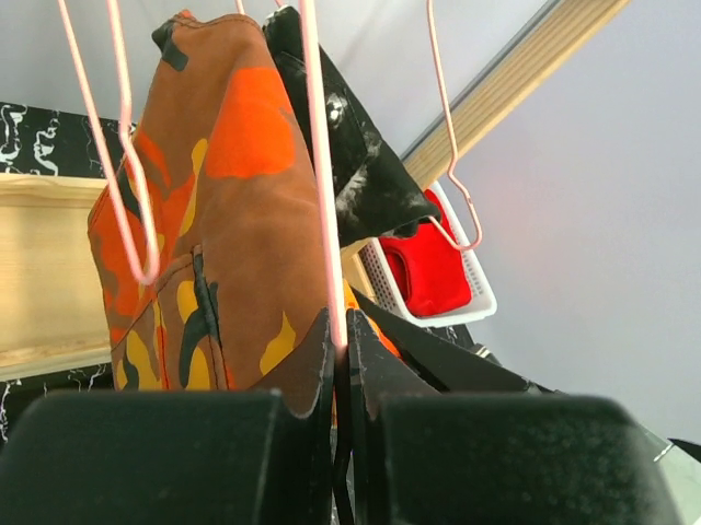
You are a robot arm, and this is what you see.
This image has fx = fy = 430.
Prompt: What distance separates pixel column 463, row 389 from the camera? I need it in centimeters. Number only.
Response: 16.8

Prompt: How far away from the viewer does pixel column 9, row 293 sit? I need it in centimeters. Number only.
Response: 48.4

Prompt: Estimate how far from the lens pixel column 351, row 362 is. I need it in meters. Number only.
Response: 0.098

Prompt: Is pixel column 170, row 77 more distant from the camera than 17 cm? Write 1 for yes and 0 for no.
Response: 1

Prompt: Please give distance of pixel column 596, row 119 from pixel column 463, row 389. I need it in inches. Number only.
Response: 30.0

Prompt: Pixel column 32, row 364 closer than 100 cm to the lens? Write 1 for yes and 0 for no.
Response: 1

